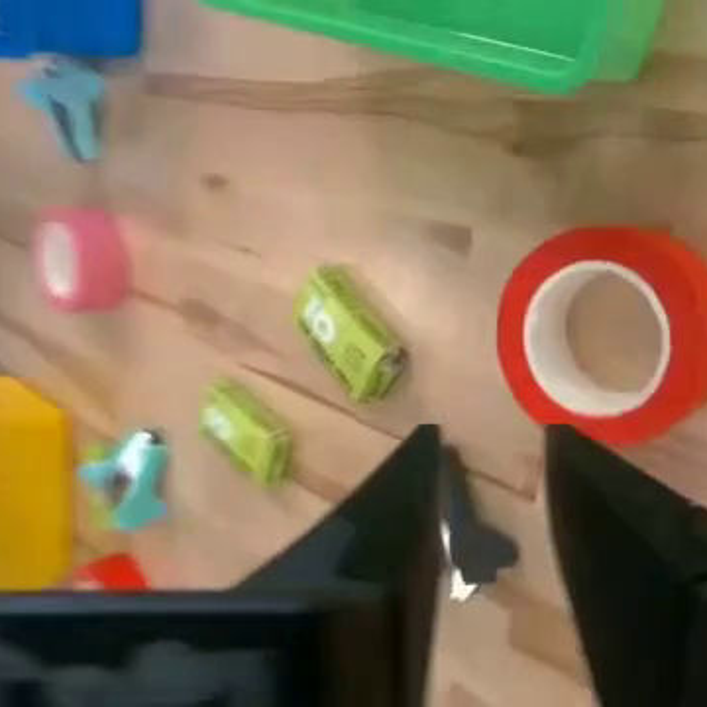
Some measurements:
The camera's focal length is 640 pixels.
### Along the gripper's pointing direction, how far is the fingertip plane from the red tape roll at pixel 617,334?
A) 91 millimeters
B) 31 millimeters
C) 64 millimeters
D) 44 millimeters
A)

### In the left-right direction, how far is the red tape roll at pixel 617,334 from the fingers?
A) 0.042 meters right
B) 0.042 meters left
A)

